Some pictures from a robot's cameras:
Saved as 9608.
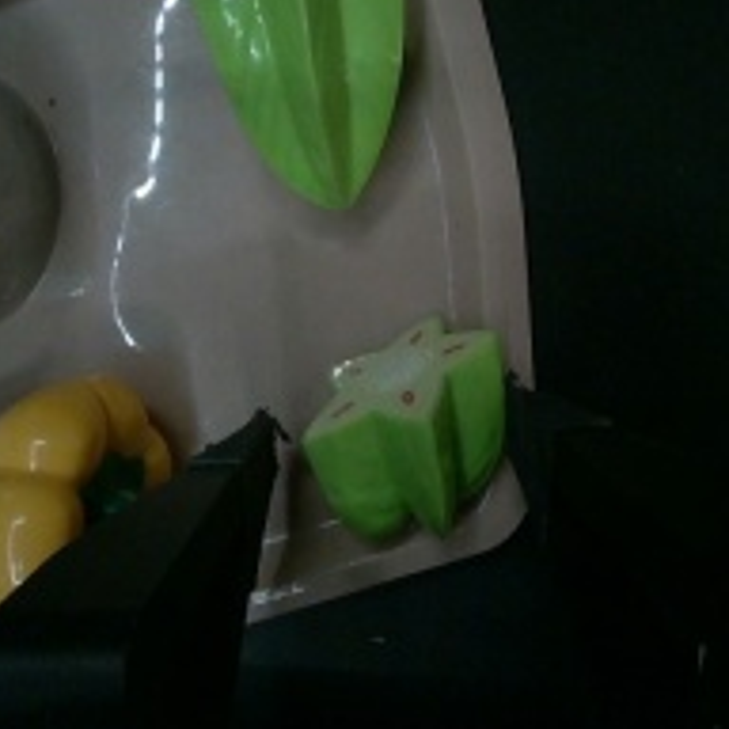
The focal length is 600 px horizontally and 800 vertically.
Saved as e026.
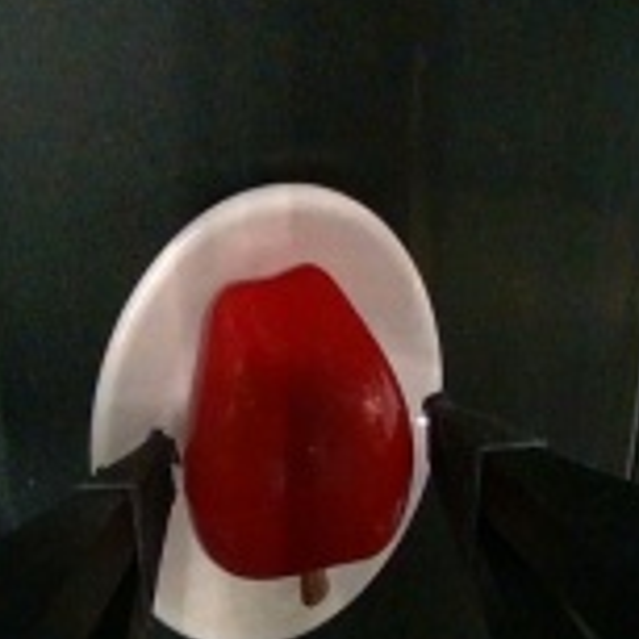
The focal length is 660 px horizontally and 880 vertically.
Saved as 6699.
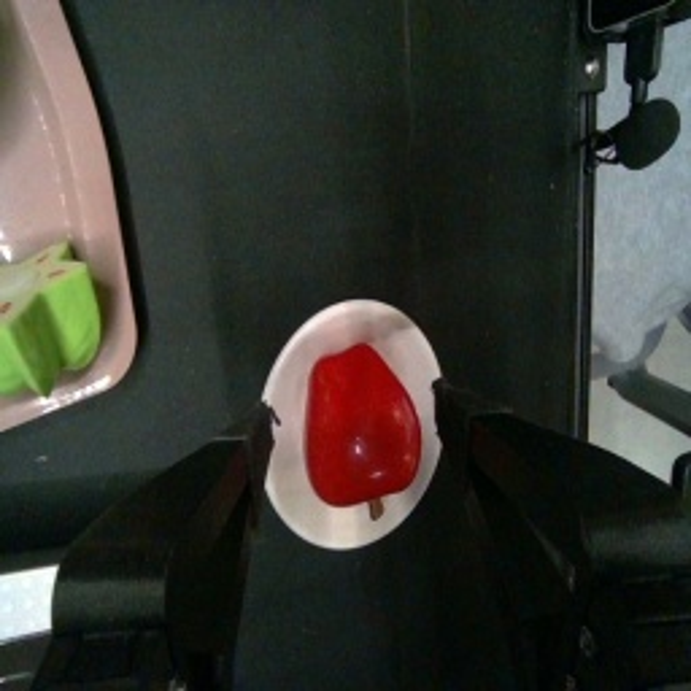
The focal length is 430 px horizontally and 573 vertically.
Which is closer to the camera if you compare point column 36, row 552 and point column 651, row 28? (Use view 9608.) point column 36, row 552
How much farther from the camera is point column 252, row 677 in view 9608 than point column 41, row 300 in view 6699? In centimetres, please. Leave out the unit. 3.5
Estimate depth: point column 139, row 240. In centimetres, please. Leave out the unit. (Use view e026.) 15.6
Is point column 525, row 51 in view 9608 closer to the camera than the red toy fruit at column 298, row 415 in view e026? No.
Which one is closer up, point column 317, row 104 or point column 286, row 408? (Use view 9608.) point column 317, row 104
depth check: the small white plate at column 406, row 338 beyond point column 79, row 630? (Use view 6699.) Yes.
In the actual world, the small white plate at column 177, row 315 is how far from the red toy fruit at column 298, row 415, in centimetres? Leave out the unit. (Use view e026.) 3.8
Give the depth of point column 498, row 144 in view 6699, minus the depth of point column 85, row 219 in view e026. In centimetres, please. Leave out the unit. 6.9
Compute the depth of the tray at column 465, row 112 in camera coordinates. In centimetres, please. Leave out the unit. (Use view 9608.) 15.5
